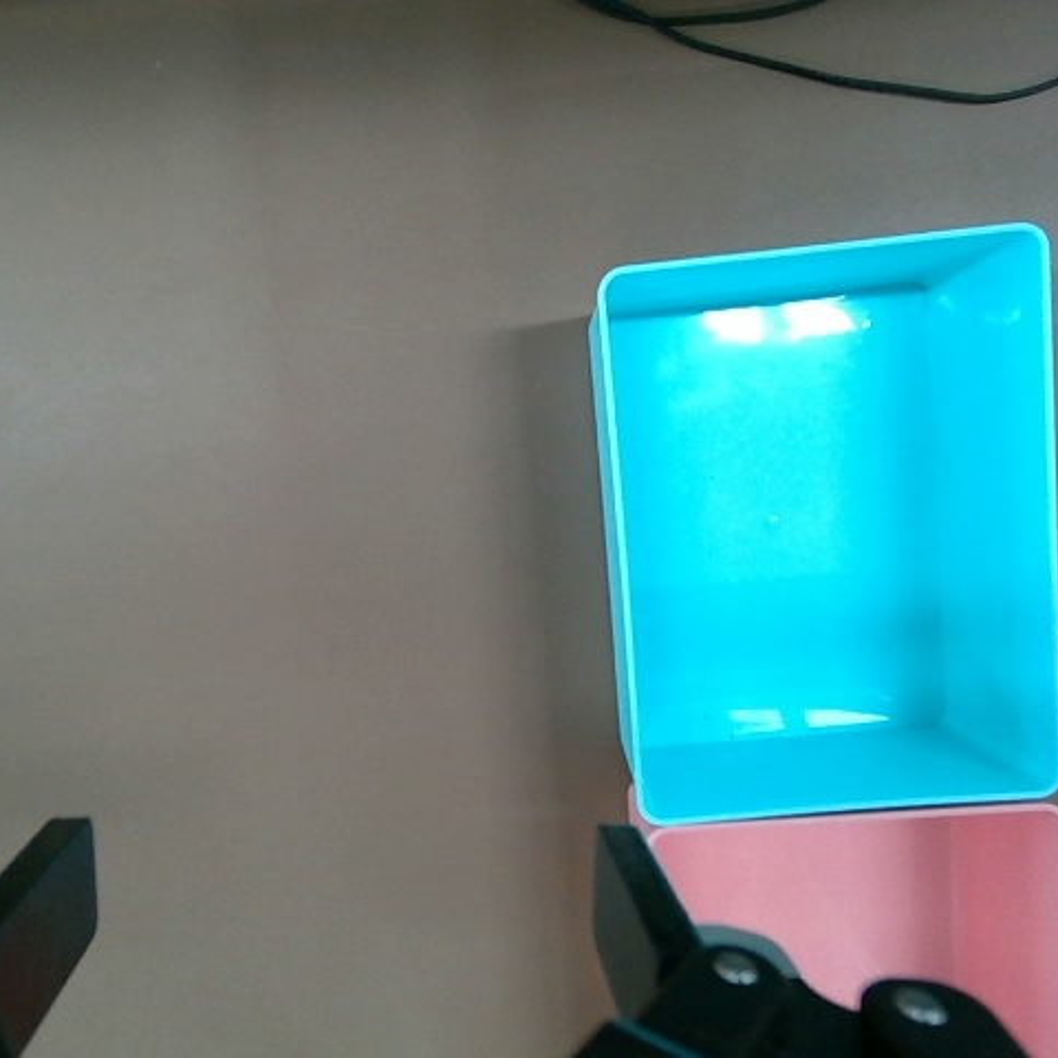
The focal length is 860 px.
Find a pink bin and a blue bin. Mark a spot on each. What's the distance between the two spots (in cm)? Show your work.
Pink bin: at (944, 893), depth ~ 57.4 cm
Blue bin: at (827, 417), depth ~ 55.3 cm
Difference across the image ~ 33.3 cm
Depth difference = 57.4 - 55.3 = 2.1 cm
Straight-line distance = sqrt(difference across the image**2 + depth difference**2) = sqrt(33.3**2 + 2.1**2) = 33.4 cm
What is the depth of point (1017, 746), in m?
0.499
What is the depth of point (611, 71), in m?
0.537
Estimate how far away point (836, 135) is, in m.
0.533
